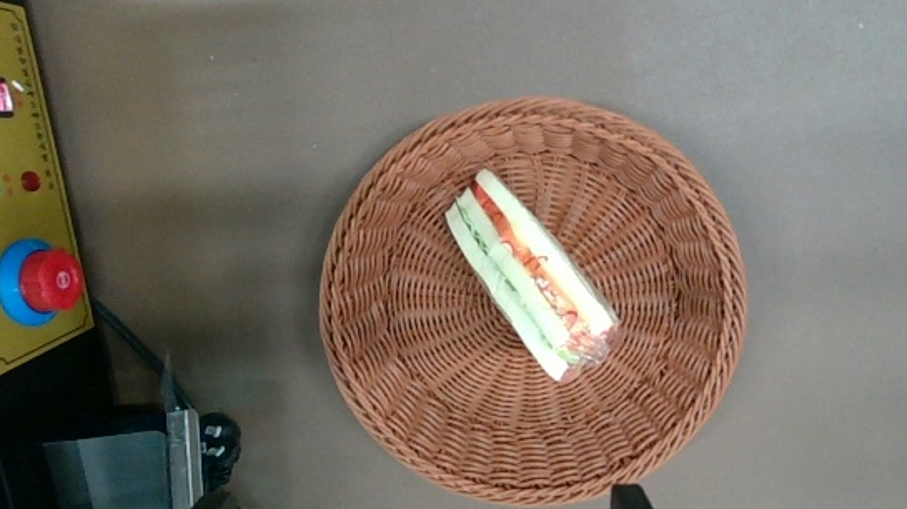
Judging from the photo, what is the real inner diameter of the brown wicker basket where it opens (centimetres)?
27.3

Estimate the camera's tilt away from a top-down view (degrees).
14

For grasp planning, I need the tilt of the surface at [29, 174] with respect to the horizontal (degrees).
87

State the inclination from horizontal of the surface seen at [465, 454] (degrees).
55

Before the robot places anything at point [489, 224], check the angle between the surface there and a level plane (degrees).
50

